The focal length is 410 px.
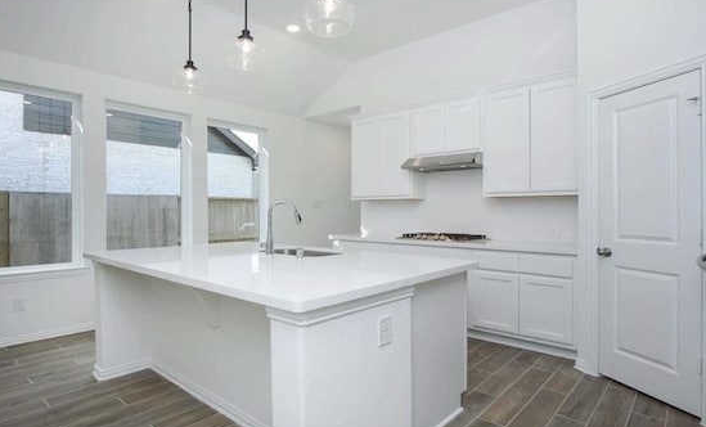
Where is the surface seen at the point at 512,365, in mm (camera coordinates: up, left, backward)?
(-1003, -1052, -2737)

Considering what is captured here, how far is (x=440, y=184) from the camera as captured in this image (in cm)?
423

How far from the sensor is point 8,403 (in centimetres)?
196

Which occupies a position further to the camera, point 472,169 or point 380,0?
point 472,169

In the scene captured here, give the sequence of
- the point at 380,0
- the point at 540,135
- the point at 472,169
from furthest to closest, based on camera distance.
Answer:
the point at 472,169, the point at 540,135, the point at 380,0

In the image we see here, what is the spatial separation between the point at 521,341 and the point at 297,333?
99.6 inches

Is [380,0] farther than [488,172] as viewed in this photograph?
No

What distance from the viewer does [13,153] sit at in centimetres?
317

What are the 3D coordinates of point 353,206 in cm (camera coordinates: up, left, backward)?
(11, 0, -587)

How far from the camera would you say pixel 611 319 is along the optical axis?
2316 millimetres

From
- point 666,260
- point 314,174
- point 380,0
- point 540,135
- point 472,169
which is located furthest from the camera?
point 314,174

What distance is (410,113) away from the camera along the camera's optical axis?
4102 millimetres

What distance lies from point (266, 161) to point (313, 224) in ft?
3.47

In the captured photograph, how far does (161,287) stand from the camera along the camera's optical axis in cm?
246

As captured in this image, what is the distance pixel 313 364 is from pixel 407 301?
0.48 m

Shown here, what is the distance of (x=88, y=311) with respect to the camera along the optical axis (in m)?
3.53

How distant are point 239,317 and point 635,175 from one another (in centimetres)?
168

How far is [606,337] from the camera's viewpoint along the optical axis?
2353 mm

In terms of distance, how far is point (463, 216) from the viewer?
405 centimetres

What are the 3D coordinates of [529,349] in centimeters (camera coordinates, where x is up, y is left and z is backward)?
(-100, -131, -308)

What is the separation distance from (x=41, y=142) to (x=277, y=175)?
234 centimetres

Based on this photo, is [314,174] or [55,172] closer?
[55,172]

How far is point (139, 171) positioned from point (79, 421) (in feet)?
11.2
